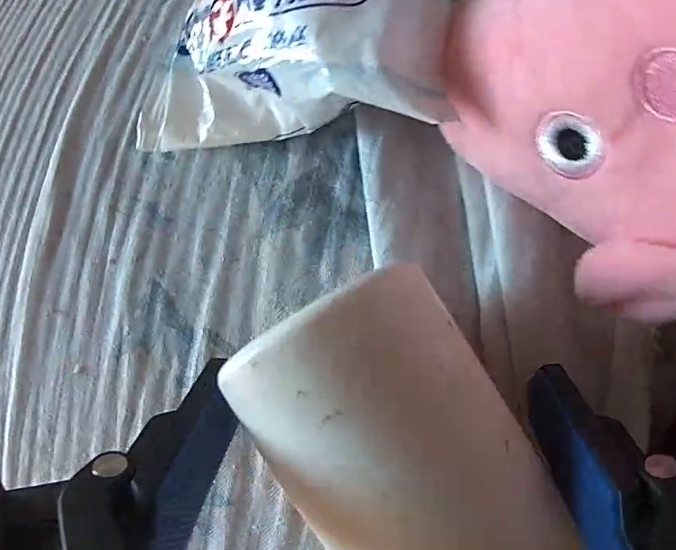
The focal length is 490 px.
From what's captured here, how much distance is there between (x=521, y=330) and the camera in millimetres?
170

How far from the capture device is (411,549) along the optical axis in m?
0.089

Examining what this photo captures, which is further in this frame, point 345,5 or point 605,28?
point 345,5

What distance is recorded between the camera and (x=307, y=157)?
7.88 inches

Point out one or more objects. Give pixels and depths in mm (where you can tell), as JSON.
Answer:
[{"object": "white plastic bottle", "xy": [399, 457]}, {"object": "white wipes packet", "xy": [280, 39], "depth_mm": 151}]

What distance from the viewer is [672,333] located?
0.156 meters

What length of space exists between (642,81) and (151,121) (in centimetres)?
19.3

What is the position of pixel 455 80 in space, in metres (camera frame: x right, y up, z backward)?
(0.039, 0.065, -0.150)

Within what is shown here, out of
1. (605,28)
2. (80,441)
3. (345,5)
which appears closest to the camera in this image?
(605,28)

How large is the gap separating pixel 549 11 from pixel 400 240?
100mm

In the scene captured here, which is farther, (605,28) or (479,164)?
(479,164)

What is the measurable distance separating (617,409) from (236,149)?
188 mm

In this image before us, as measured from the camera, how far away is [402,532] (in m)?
0.089

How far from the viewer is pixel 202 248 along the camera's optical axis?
0.198 m

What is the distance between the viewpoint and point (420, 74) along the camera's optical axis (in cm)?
14.5

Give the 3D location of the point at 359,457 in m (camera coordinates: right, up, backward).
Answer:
(0.004, -0.036, -0.091)

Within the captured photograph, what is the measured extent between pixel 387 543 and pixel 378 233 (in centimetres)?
11.9

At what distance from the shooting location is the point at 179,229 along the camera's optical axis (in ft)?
0.659
